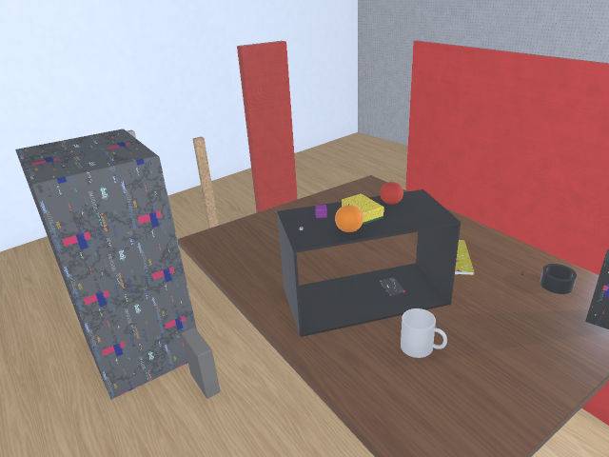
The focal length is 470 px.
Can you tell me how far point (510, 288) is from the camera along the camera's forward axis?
1429mm

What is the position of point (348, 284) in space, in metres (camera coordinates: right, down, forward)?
(0.144, 0.179, 1.493)

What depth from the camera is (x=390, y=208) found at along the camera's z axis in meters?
1.343

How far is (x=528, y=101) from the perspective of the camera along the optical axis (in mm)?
1755

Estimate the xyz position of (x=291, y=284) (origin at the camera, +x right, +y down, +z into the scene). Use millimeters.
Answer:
(-34, 155, 1298)

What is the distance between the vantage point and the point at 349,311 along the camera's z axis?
137.2 cm

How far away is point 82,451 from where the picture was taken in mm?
1992

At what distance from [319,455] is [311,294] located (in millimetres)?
831

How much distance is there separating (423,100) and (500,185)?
557 millimetres

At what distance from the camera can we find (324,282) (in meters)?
1.511

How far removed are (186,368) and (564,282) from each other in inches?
70.14

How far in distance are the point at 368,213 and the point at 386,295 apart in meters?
0.312

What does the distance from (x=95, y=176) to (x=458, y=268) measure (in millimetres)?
1367

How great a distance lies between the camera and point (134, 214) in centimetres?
194.9

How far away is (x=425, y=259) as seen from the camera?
1.491 m

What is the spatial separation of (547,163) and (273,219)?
111.3cm

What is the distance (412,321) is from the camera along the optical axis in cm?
124.8

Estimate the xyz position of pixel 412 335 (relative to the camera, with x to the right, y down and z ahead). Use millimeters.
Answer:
(276, 273, 1173)
